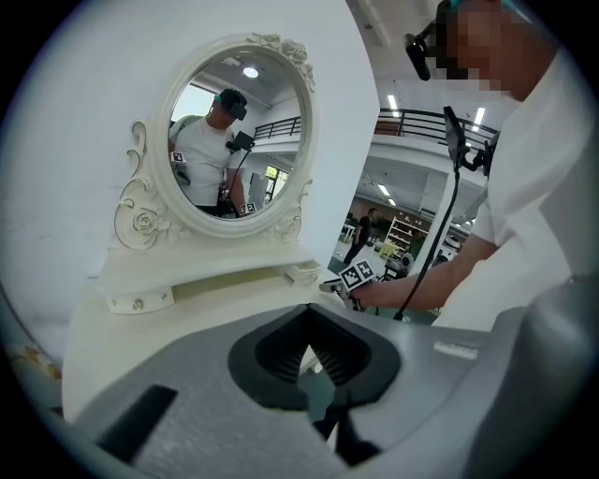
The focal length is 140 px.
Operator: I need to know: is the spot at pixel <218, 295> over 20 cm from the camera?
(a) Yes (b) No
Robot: (a) Yes
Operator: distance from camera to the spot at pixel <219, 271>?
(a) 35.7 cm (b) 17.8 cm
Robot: (a) 35.7 cm
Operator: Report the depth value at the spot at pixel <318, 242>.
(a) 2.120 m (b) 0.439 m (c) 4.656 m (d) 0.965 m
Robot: (d) 0.965 m
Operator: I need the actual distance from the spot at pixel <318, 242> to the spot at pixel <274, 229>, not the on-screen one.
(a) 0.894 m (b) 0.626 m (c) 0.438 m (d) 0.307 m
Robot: (c) 0.438 m
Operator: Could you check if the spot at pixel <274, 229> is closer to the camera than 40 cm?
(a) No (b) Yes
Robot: (a) No
